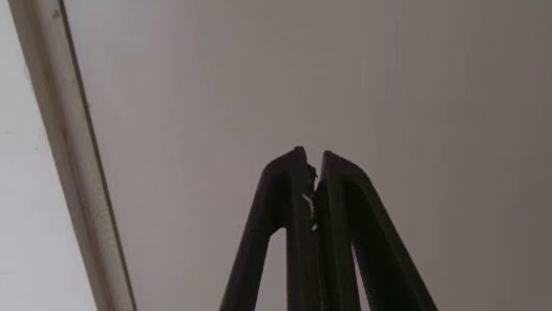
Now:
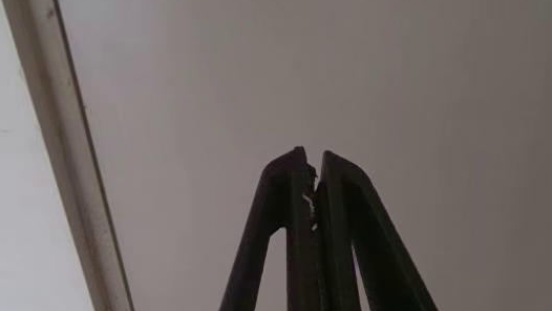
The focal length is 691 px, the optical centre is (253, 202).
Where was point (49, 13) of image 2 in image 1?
[54, 13]
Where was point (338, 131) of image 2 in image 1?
[337, 132]
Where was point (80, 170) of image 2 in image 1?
[83, 170]
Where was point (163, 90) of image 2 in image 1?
[166, 91]
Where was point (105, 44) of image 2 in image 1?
[109, 45]
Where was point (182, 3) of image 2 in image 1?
[186, 4]
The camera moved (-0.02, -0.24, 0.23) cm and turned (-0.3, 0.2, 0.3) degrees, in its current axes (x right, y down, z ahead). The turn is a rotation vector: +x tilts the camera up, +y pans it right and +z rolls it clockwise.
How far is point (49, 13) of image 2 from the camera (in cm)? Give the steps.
In image 1: (54, 13)
Lens distortion: small
Without the rotation = (54, 13) rotated by (0.3, -0.2, -0.3) degrees = (50, 10)
Parallax in y = 10 − 13 = -3 px, too small to triangulate
Estimated depth ≈ 58.8 cm
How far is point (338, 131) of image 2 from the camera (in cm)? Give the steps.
In image 1: (337, 132)
Lens distortion: small
Without the rotation = (337, 132) rotated by (0.3, -0.2, -0.3) degrees = (334, 128)
Parallax in x = 334 − 338 = -4 px, too small to triangulate
Estimated depth ≈ 64.8 cm
